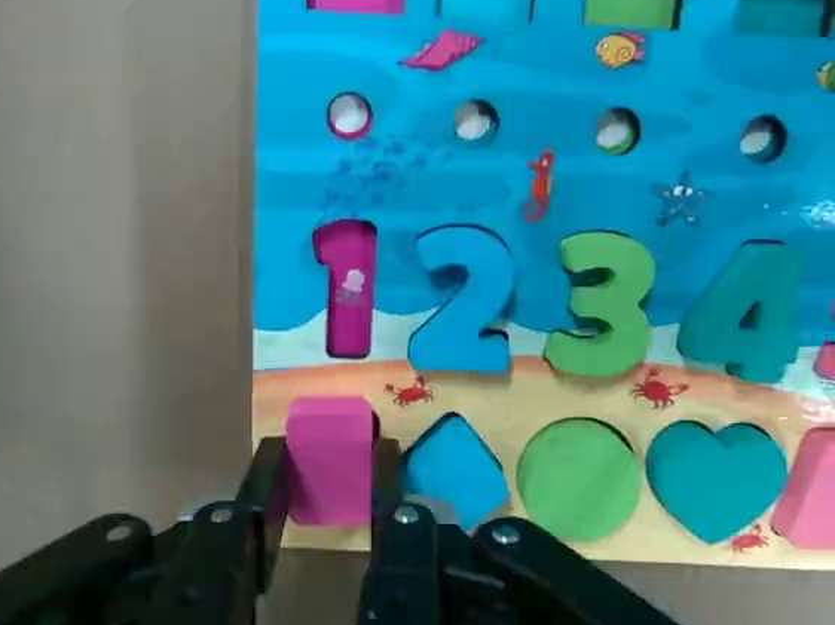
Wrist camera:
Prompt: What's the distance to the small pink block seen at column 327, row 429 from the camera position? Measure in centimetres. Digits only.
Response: 14.9

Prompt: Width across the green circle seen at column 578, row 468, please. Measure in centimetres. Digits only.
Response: 3.7

